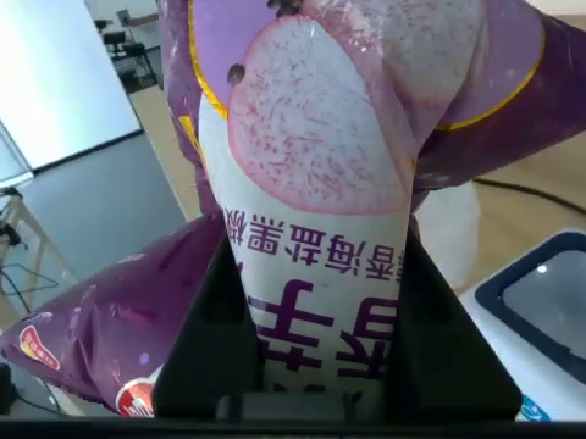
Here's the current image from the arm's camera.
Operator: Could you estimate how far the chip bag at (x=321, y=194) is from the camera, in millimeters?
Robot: Approx. 74 millimeters
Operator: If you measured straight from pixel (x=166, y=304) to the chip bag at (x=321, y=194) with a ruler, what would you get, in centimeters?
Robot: Approx. 5.2 centimeters
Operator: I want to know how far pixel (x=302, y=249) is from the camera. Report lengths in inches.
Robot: Approx. 3.0 inches
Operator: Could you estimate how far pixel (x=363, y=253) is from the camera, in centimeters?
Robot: Approx. 7.6 centimeters
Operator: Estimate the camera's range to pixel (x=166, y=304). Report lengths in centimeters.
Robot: Approx. 10.0 centimeters
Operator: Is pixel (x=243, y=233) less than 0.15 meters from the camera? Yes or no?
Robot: Yes
